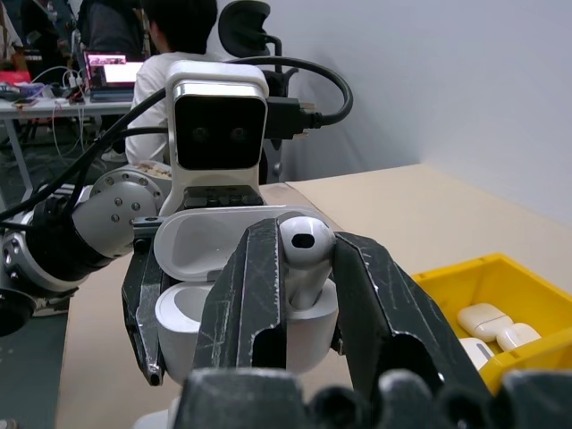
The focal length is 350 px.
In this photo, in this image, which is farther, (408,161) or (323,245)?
(408,161)

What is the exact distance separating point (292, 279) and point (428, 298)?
3.9 cm

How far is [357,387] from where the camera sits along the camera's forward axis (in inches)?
2.80

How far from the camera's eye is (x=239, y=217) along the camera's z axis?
0.128m

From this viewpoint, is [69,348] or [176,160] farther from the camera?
[69,348]

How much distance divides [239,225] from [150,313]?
4.1 centimetres

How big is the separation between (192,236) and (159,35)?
1.061 meters

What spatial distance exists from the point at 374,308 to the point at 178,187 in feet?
0.428

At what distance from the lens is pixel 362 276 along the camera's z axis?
2.85 inches

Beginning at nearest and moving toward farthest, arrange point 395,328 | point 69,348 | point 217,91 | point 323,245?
point 395,328 < point 323,245 < point 217,91 < point 69,348

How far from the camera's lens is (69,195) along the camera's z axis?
9.40 inches

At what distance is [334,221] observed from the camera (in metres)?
0.617

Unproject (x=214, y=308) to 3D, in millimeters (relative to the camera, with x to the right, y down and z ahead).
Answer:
(-12, 17, 64)

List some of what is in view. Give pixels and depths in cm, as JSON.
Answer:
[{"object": "earbuds", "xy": [305, 254], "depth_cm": 9.3}, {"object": "white case", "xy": [192, 268], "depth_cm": 12.1}]

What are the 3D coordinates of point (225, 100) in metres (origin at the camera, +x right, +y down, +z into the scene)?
(-0.023, -0.046, 0.144)

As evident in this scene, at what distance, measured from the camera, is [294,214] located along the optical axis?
0.332ft

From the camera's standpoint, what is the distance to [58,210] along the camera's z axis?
9.17 inches

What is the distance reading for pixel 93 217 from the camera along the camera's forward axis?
233mm
